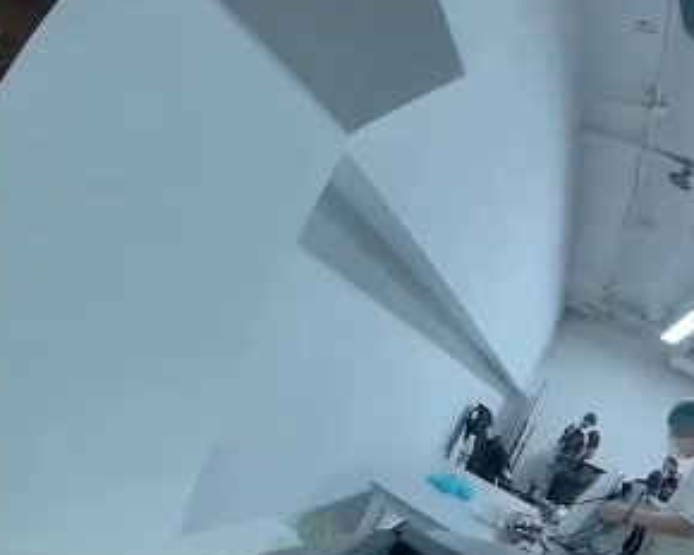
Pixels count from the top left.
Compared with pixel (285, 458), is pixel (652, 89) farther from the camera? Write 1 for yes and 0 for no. 1
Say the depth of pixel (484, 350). 7 feet.
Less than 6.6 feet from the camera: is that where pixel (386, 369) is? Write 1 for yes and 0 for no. 1
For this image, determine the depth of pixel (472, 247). 4 feet.
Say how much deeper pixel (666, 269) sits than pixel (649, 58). 5 feet.
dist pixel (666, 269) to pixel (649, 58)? 8 feet.
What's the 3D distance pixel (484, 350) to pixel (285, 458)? 5 feet.
